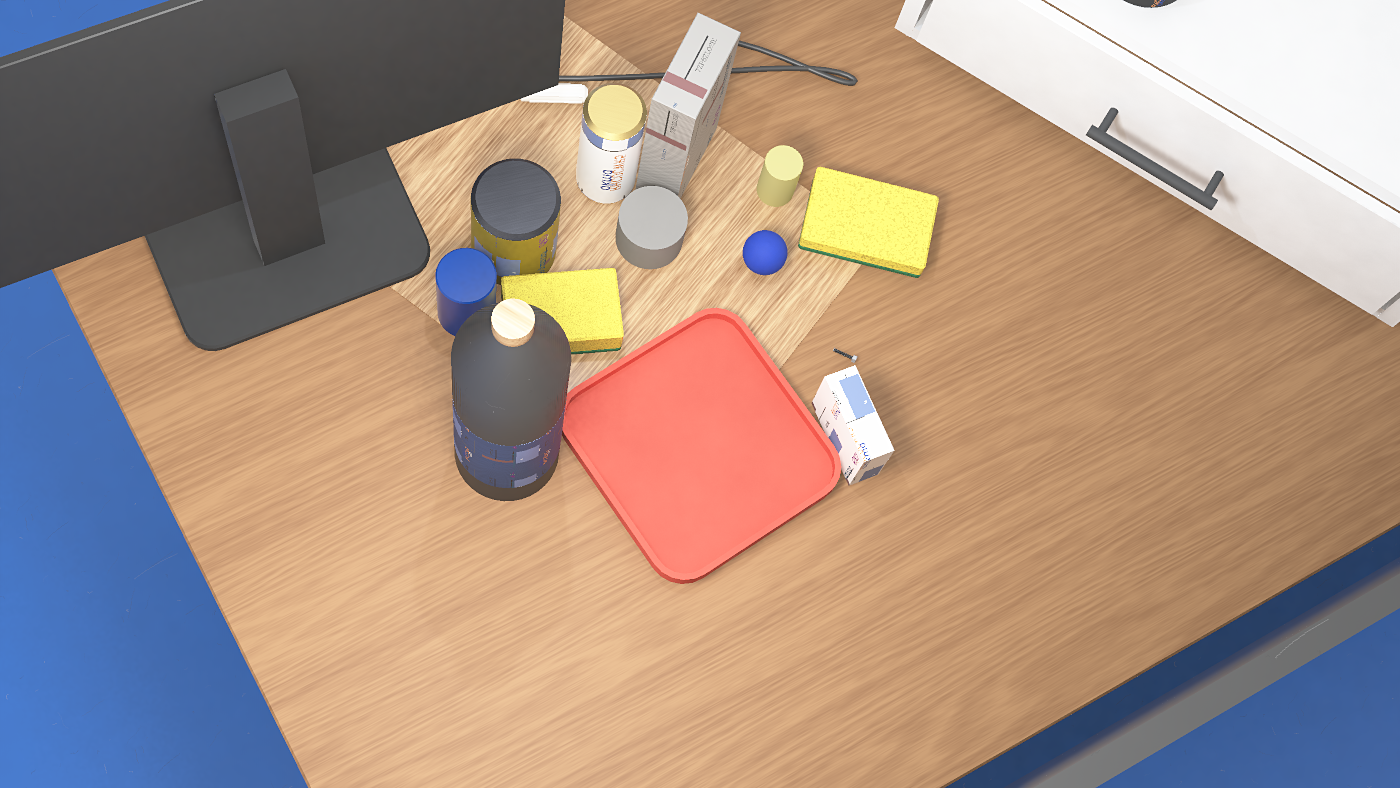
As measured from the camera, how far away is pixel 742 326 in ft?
5.56

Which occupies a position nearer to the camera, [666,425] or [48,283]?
[666,425]

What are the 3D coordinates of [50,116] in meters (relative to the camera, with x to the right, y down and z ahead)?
(-0.450, -0.192, 1.358)

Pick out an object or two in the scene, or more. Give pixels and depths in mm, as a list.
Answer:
- can [610,142]: 1617 mm
- box [687,105]: 1577 mm

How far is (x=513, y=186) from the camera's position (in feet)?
5.29

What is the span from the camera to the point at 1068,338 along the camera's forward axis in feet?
5.72

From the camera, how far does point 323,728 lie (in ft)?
5.13

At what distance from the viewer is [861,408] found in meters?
1.62

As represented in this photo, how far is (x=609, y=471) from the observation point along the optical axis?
5.423 ft

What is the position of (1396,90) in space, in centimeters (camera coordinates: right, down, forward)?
(58.8, -25.6, 165.4)

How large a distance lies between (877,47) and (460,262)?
0.47m

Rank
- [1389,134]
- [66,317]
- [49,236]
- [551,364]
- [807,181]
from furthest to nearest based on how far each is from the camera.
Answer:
1. [66,317]
2. [807,181]
3. [1389,134]
4. [49,236]
5. [551,364]

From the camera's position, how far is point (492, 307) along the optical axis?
1.43 m

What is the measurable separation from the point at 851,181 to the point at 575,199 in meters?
0.24

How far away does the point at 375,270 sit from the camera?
1681 millimetres

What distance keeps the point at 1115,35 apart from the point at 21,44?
1392 mm

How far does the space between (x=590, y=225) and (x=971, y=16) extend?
382 millimetres

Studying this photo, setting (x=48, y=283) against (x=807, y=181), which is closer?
(x=807, y=181)
